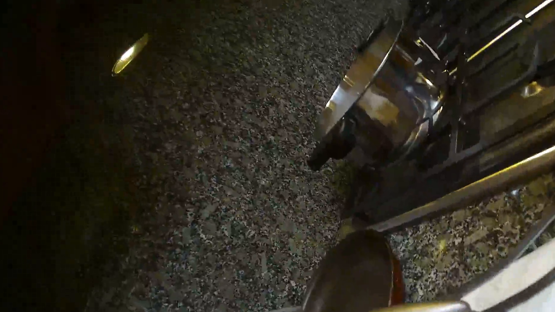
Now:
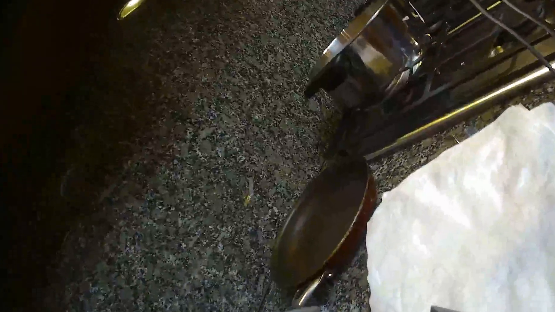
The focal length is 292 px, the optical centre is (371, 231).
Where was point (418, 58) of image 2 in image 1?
[438, 105]
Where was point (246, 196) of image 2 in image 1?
[259, 274]
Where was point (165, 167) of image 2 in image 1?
[167, 259]
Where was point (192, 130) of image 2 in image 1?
[193, 210]
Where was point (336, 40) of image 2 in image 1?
[341, 88]
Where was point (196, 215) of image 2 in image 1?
[207, 307]
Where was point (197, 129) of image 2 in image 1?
[198, 209]
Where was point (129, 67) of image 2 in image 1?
[114, 150]
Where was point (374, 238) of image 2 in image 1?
out of view
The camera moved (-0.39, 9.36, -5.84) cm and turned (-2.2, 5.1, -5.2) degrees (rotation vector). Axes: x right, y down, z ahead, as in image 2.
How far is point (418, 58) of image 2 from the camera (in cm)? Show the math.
Match in image 1: (438, 105)
Lens distortion: too large to triangulate
Depth: about 42.0 cm
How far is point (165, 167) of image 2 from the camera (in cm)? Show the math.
Match in image 1: (167, 259)
Lens distortion: too large to triangulate
Depth: about 40.7 cm
